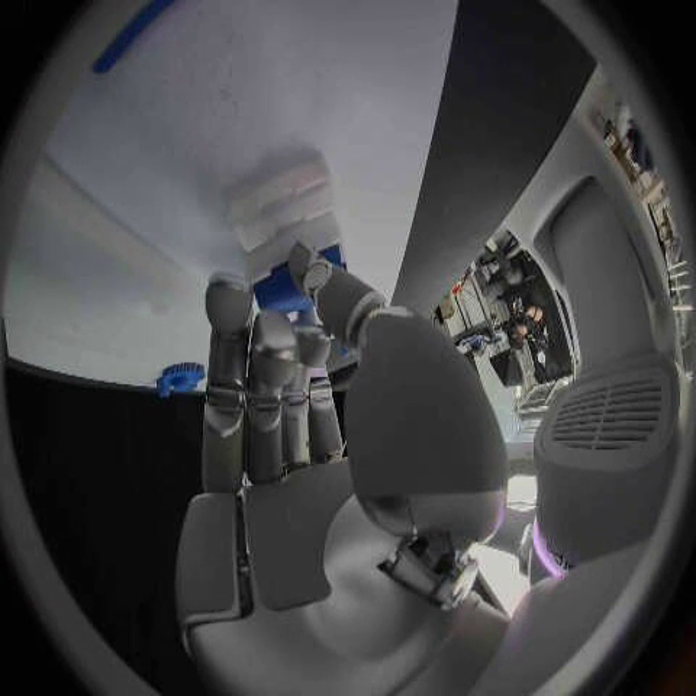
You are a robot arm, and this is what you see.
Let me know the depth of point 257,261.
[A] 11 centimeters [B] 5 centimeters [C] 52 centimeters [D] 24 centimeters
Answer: [A] 11 centimeters
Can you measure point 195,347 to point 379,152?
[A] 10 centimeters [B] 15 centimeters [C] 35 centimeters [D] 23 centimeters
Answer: [D] 23 centimeters
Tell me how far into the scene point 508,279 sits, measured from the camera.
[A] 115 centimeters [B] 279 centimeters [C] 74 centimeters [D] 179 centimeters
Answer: [D] 179 centimeters
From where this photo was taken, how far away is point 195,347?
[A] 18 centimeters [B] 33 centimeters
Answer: [A] 18 centimeters
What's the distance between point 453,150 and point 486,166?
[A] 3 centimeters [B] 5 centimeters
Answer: [B] 5 centimeters
